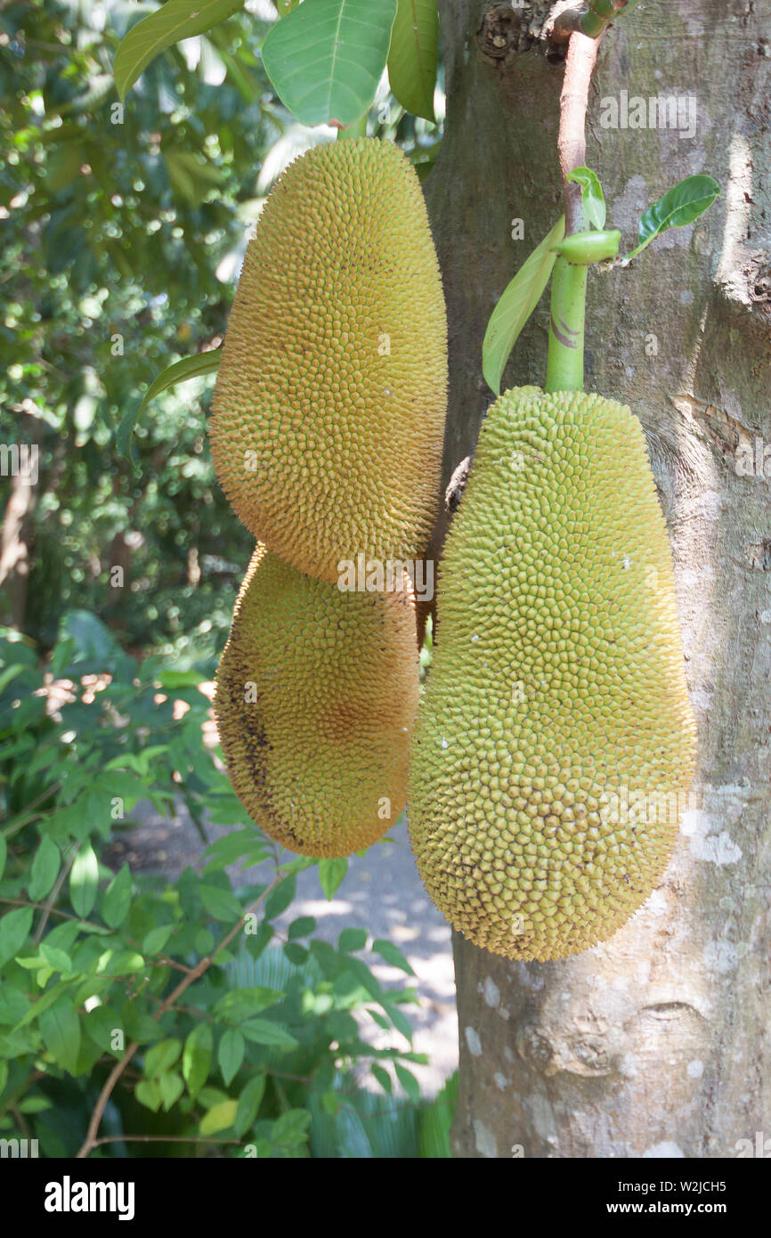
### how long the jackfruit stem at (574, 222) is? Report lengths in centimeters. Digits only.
25.3

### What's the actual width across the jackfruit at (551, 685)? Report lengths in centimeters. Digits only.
17.2

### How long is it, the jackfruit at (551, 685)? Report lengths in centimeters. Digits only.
38.4

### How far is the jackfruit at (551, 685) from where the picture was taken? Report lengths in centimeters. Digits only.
79.5

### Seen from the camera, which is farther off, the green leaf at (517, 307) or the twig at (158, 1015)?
twig

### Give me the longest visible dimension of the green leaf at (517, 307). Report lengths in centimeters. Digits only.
13.2

